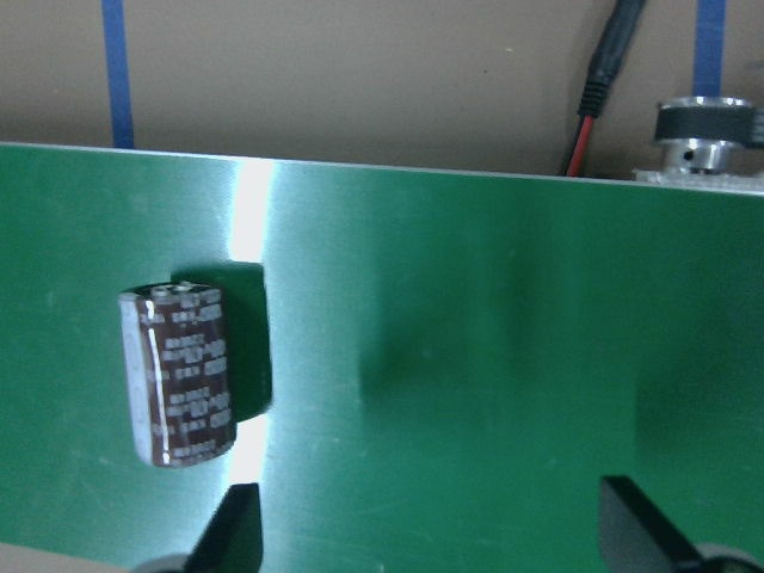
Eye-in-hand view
Q1. how much do we shift the wrist sideways to center the fingers on the capacitor seen at (173, 328)
A1. left 76 mm

Q2. How far in front of the end effector tip, along its axis, is the capacitor seen at (173, 328)?
A2. 12 mm

Q3. In the wrist cam, what up/down offset separates the end effector's pointing axis from the capacitor seen at (173, 328)?
A3. up 45 mm

